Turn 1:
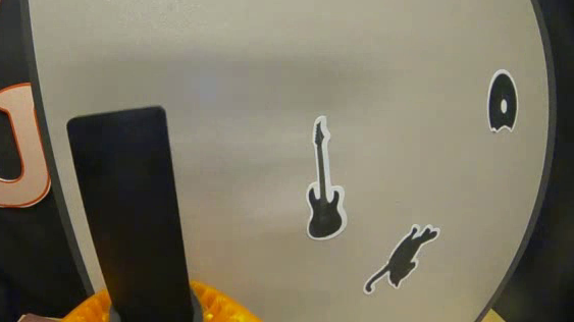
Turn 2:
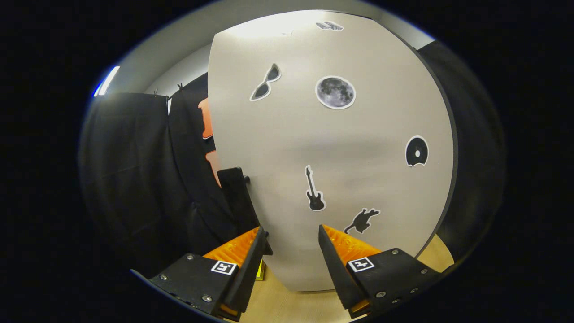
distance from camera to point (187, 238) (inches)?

26.2in.

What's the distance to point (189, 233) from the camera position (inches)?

27.1in.

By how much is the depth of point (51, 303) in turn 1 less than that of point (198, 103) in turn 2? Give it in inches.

5.1in.

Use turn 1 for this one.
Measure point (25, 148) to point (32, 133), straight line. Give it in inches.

1.4in.

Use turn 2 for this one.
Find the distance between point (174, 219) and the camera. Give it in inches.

25.0in.

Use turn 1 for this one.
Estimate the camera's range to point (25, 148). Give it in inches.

18.6in.

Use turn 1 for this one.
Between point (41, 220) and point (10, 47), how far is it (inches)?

16.1in.

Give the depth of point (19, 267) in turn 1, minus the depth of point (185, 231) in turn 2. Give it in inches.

-6.2in.

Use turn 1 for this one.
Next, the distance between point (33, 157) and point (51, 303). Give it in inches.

15.1in.

